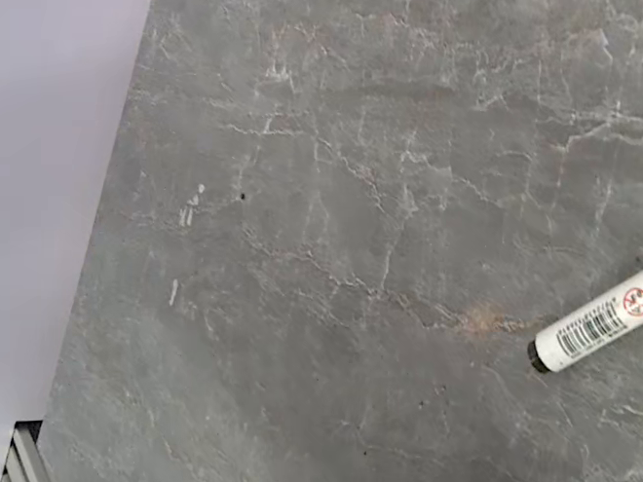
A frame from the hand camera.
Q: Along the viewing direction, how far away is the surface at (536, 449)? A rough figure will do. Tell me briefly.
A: Looking through the camera, the surface at (536, 449) is about 23 centimeters away.
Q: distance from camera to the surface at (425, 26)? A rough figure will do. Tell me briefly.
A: The distance from the camera to the surface at (425, 26) is 30 centimeters.
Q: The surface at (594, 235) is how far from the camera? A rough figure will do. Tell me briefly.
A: Relative to the camera, the surface at (594, 235) sits at a depth of 22 centimeters.
